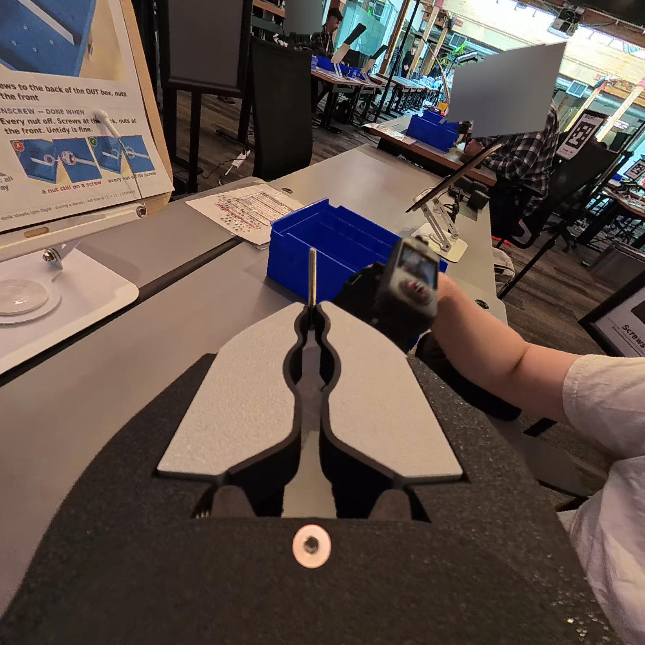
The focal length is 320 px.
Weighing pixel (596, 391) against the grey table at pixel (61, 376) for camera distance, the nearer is the grey table at pixel (61, 376).
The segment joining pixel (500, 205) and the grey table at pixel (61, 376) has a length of 232.7 centimeters.
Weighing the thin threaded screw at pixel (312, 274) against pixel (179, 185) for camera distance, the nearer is the thin threaded screw at pixel (312, 274).
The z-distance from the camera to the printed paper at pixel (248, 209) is 72.7 centimeters.
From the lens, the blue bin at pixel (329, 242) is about 68.9 centimeters away.
